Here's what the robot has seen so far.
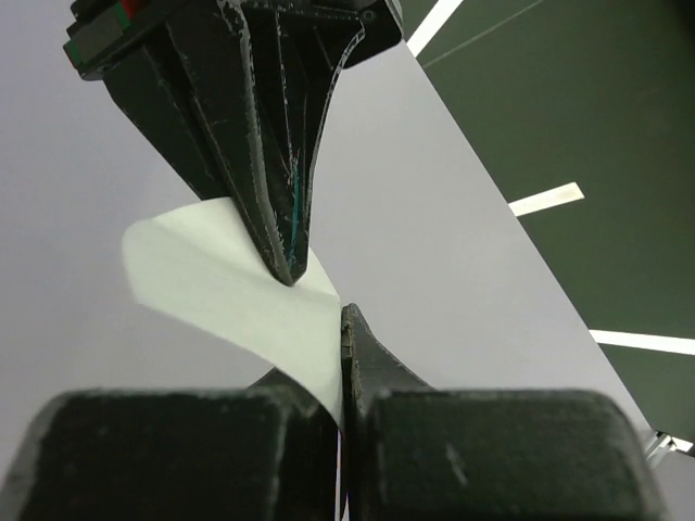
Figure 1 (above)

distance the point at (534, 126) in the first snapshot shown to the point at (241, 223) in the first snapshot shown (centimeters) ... 111.1
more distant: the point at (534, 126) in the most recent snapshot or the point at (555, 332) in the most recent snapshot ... point at (534, 126) in the most recent snapshot
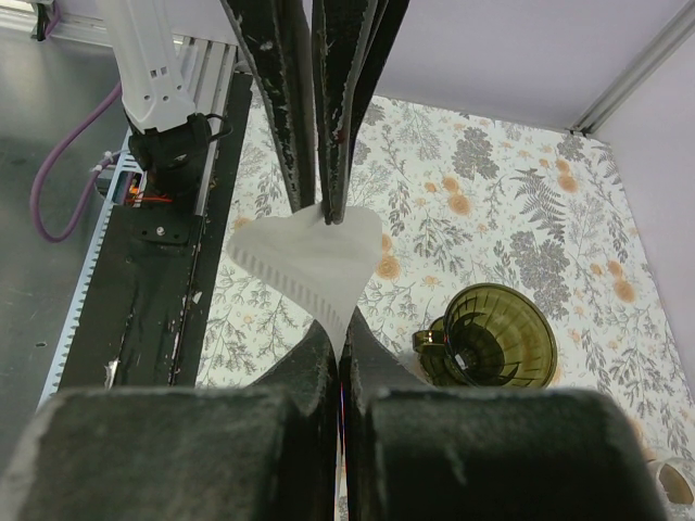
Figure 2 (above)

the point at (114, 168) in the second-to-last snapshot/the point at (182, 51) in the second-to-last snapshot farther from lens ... point at (114, 168) in the second-to-last snapshot
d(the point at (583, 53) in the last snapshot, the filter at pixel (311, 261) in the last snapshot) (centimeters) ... 85.4
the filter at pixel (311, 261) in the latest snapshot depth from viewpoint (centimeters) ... 12.5
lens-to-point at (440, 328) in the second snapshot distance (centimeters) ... 42.7
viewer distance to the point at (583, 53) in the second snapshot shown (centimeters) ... 75.6
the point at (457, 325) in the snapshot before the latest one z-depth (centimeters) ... 67.4
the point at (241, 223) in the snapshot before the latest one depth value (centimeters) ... 12.9
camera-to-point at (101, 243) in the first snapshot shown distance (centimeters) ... 57.4
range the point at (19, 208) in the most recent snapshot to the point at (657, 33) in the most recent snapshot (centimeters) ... 101.9
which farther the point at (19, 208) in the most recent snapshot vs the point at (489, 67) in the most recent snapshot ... point at (489, 67) in the most recent snapshot
